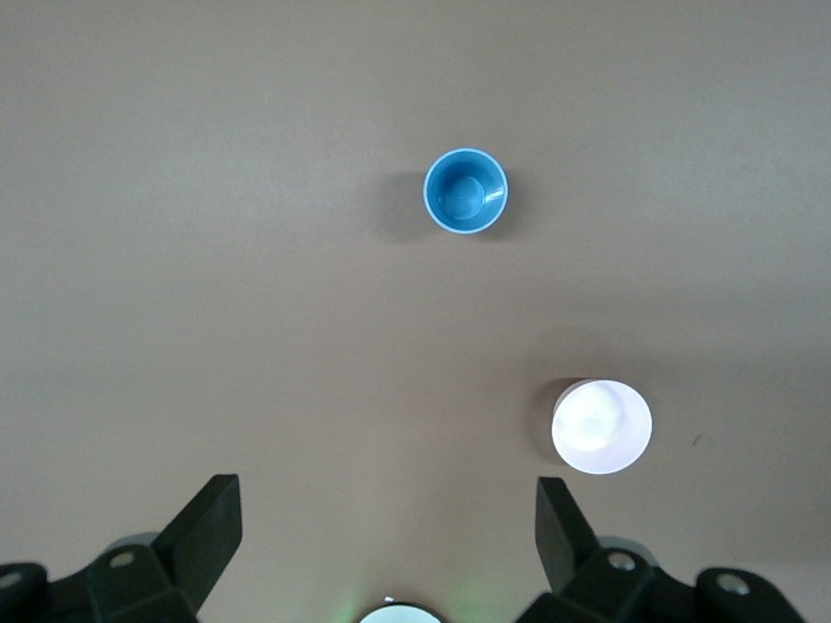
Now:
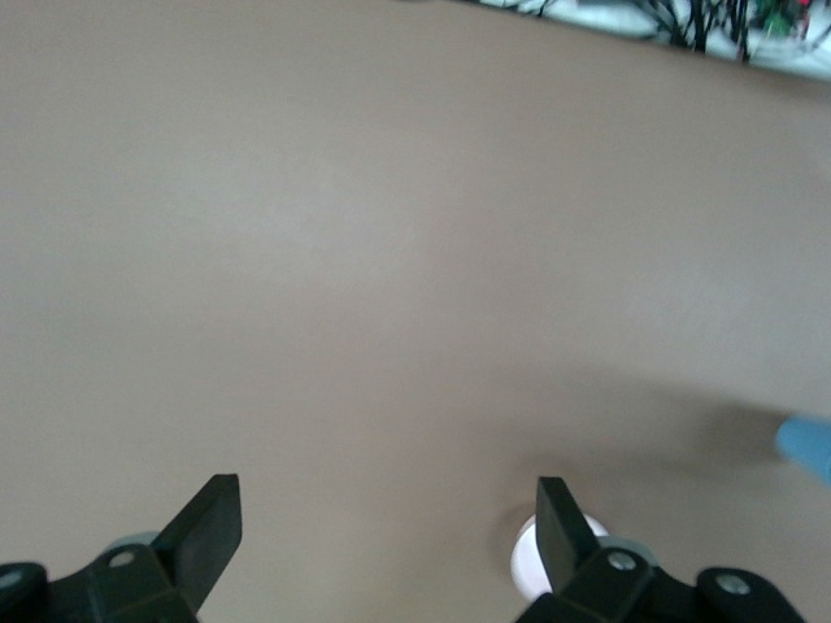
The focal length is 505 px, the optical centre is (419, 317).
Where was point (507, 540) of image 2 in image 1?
[542, 421]
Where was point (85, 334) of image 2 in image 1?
[63, 318]
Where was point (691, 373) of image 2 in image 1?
[697, 204]
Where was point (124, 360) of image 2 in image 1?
[110, 334]
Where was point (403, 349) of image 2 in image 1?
[390, 253]
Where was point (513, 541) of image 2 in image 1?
[549, 419]
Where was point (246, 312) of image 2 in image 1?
[219, 254]
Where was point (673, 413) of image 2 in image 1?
[686, 252]
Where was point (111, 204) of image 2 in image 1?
[46, 175]
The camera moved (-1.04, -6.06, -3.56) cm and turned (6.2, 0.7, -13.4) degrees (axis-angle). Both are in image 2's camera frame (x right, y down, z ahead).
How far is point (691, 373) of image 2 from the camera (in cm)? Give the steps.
Same point in image 1: (697, 204)
Lens distortion: small
Corrected for the turn = (697, 204) rotated by (-6.2, -0.7, 13.4) degrees = (698, 325)
Shift in y = 325 - 373 = -48 px
Pixels from centre = 325 - 317 = 8 px
Depth = (focal length * move down - pixels from centre * move ahead) / shift = (505 * (-6.06) - 8 * (-3.56)) / (-48) = (-3060.3 - (-28.48)) / (-48) = -3031.82 / (-48) = 63.2 cm
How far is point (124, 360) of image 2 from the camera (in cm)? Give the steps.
Same point in image 1: (110, 334)
Lens distortion: small
Corrected for the turn = (110, 334) rotated by (-6.2, -0.7, 13.4) degrees = (99, 315)
Shift in y = 315 - 360 = -45 px
Pixels from centre = 315 - 317 = -2 px
Depth = (focal length * move down - pixels from centre * move ahead) / shift = (505 * (-6.06) - (-2) * (-3.56)) / (-45) = (-3060.3 - 7.12) / (-45) = -3067.42 / (-45) = 68.2 cm
